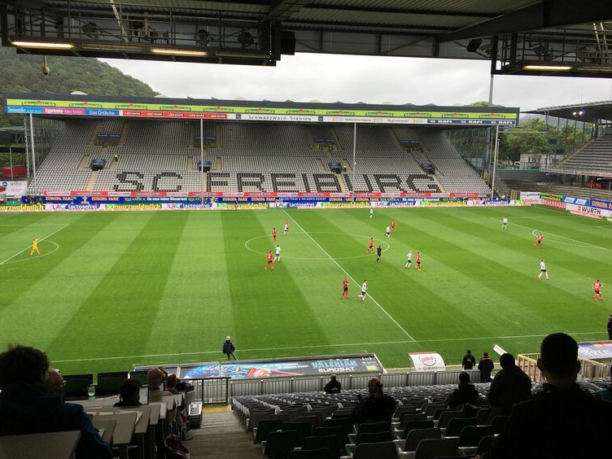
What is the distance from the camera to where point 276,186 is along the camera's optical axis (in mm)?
61514

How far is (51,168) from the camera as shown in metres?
59.1

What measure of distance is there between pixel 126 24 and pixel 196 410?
349 inches

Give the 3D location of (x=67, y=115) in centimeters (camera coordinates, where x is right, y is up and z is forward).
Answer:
(-2718, 1301, 5649)

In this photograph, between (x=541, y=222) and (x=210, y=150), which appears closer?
(x=541, y=222)

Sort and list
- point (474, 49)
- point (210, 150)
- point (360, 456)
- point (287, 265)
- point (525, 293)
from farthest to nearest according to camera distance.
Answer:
1. point (210, 150)
2. point (287, 265)
3. point (525, 293)
4. point (474, 49)
5. point (360, 456)

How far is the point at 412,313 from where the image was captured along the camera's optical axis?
21492mm

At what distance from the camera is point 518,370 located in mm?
5750

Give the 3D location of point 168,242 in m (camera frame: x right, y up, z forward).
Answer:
(-9.63, -0.94, 34.89)

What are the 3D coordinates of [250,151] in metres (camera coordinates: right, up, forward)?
(-7.64, 10.65, 68.15)

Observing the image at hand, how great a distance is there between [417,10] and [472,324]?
13.3 metres

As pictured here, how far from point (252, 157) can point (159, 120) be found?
1279cm

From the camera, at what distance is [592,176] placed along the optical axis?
64810 mm

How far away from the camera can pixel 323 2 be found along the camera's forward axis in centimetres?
1065

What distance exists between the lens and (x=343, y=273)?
91.7 feet

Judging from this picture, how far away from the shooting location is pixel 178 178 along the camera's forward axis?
2391 inches

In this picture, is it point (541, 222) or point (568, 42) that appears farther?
point (541, 222)

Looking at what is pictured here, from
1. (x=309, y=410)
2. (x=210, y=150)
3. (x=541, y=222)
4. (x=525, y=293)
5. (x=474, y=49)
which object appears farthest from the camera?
(x=210, y=150)

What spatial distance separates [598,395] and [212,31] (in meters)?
11.0

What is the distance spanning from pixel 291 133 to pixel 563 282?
5194 cm

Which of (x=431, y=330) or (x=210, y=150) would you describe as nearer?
(x=431, y=330)

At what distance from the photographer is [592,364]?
1454 centimetres

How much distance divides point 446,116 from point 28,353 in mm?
65408
